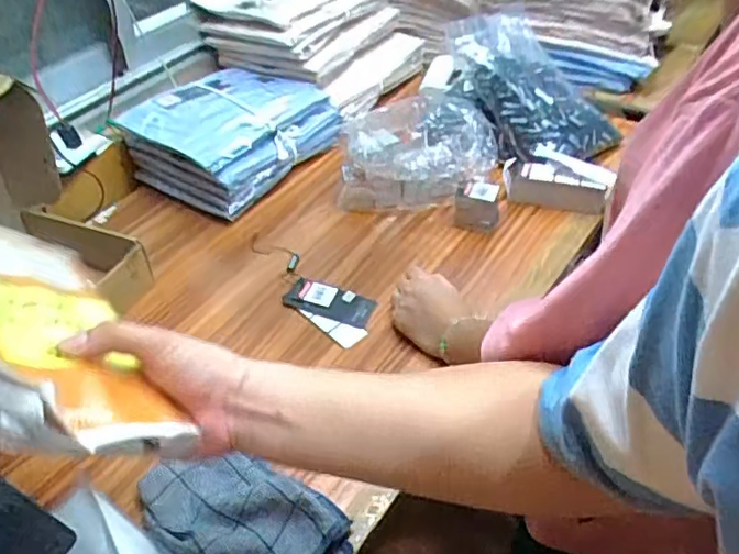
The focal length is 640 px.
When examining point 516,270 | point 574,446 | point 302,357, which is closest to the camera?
point 574,446

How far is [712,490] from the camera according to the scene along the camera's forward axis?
24.2 cm

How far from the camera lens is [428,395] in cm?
42.2

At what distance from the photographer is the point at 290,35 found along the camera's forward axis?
0.974 meters

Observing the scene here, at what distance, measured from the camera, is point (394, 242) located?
86.7 cm

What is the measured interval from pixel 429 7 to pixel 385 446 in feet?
3.212

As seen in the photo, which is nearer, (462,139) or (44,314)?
(44,314)

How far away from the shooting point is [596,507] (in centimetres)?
40.9

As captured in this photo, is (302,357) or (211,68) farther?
(211,68)

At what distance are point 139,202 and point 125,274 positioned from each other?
224 millimetres

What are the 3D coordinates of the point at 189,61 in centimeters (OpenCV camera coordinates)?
(-29.7, -35.5, 105.2)

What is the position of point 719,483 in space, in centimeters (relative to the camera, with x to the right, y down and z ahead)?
(12.6, 7.5, 23.7)

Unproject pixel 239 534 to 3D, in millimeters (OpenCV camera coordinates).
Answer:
(-113, 222, 544)

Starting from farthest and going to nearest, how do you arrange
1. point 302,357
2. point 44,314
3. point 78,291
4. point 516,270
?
point 516,270, point 302,357, point 78,291, point 44,314

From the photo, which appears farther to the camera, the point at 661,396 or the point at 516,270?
the point at 516,270

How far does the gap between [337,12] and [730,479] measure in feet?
3.174

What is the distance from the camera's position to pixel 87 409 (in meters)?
0.359

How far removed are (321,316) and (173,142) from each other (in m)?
0.339

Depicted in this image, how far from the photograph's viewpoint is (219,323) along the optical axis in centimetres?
77.9

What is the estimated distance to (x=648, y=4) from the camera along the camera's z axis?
3.435 feet

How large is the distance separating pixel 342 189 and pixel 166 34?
467 mm

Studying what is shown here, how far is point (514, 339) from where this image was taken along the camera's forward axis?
0.437 metres

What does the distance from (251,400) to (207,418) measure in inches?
1.22
